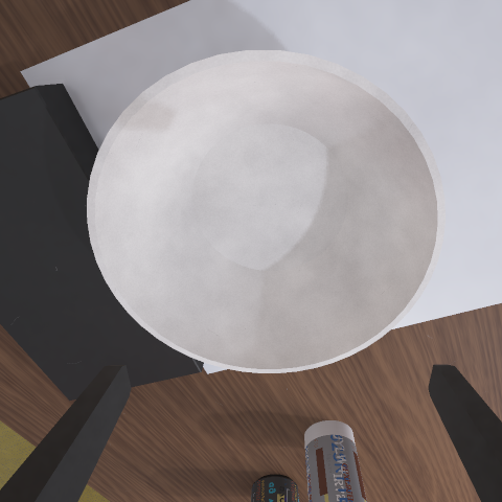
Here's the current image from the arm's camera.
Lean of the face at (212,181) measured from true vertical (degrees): 90
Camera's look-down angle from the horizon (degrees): 61
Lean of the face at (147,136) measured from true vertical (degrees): 23
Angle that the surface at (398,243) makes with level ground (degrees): 65
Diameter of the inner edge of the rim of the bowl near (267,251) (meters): 0.159
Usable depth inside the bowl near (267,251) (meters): 0.061
